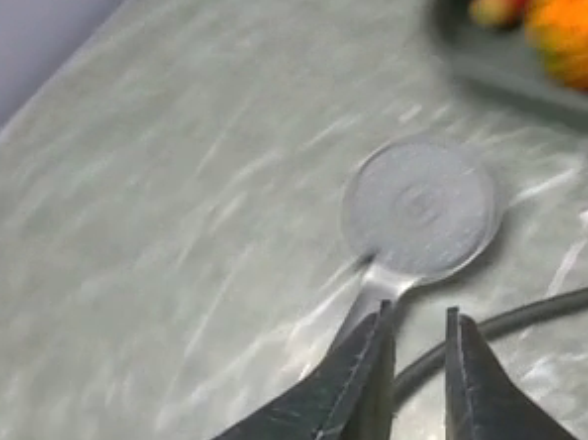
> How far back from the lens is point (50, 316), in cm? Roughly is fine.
Looks like 66cm.
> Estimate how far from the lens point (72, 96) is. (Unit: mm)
769mm from the camera.
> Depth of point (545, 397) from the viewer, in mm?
It's 509mm away.
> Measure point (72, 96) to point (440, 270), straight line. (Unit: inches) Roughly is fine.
16in or so.
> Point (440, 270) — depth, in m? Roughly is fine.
I'd say 0.55m.
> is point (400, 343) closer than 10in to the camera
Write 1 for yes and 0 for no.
0
